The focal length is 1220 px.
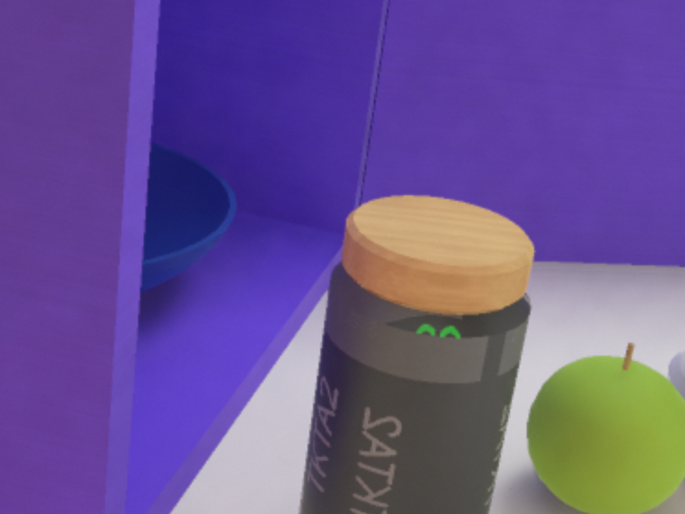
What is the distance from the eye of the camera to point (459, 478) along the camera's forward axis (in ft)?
1.187

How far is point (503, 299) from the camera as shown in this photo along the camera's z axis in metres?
0.344

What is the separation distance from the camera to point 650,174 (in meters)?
0.655

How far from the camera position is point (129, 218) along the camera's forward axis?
0.324 metres

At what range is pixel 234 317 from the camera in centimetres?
52.9

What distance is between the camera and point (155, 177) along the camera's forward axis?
0.600 meters

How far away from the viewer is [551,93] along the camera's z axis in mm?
624

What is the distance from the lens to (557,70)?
2.034 ft
